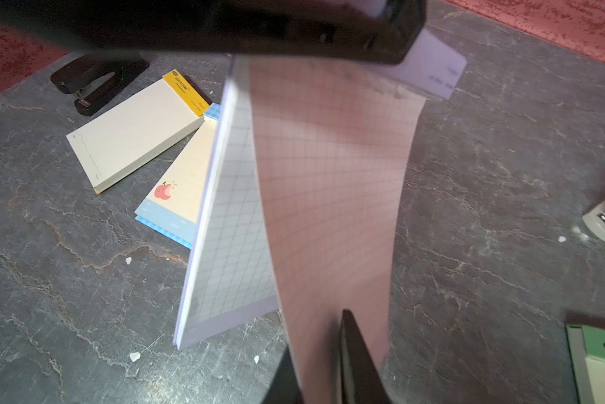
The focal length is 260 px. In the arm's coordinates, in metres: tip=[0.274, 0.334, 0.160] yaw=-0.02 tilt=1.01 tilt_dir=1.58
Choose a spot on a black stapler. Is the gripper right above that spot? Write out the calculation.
Black stapler: pixel (90, 67)
Spot straight below the gripper: (322, 329)
Offset right in the picture: about -0.289 m
Offset up in the picture: about 0.265 m
Picture right, in the arm's axes = (cos(yaw), sin(yaw)) = (cos(-0.02), sin(-0.02)) = (1.000, -0.020)
Picture up, in the arm's axes = (-sin(yaw), cos(yaw)) = (0.020, 1.000)
Move = offset right * picture right + offset up * picture up = -0.289 * (1.000, -0.020) + 0.265 * (0.020, 1.000) = (-0.284, 0.271) m
New position = tip + move = (0.274, 0.334) + (-0.284, 0.271) = (-0.010, 0.605) m
Distance to move = sqrt((-0.284)^2 + 0.271^2) = 0.393 m
Lined up (within 0.02 m)? 0.393 >= 0.02, so no
